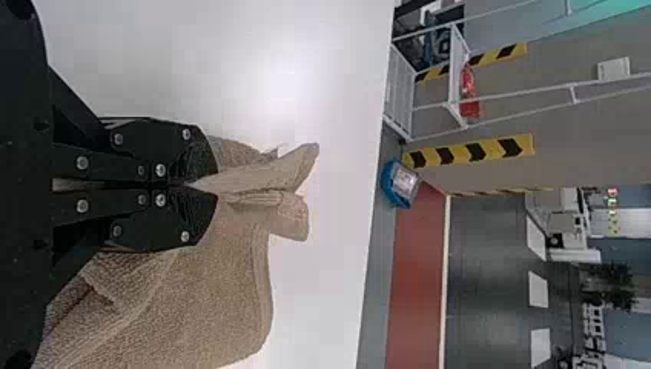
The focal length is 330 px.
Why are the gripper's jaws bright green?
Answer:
They aren't green; they're black.
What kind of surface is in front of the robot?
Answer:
It is a plain, smooth white surface, like a tabletop.
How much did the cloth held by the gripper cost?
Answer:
I can't tell what the cloth cost from a photo.
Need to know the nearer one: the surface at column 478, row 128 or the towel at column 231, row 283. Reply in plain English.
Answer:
Of the surface at column 478, row 128 and the towel at column 231, row 283, nearest the camera position is the towel at column 231, row 283.
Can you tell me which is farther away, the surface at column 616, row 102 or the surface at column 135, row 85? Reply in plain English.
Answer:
Between the surface at column 616, row 102 and the surface at column 135, row 85, the one lying at greater depth is the surface at column 616, row 102.
